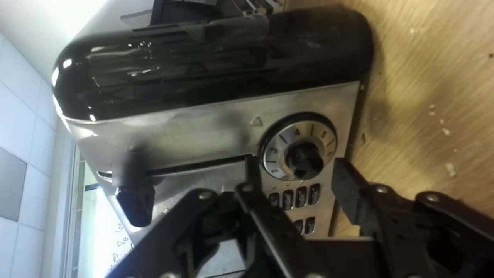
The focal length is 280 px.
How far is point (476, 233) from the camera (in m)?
0.098
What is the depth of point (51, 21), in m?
2.478
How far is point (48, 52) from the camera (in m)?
2.702
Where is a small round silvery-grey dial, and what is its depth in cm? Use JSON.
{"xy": [299, 144], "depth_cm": 16.3}
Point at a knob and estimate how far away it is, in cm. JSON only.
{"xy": [304, 160], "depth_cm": 15.9}
